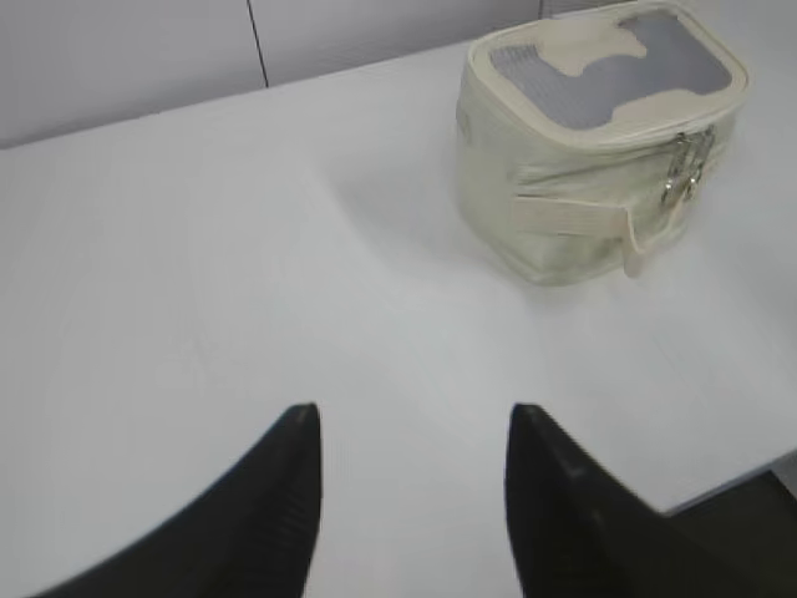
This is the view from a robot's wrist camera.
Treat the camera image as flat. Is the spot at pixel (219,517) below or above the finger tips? Below.
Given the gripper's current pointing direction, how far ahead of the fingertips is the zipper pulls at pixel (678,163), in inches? Approx. 11.8 in.
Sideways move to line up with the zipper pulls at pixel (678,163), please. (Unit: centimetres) 17.6 cm to the right.
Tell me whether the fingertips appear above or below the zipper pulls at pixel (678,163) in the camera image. Below.
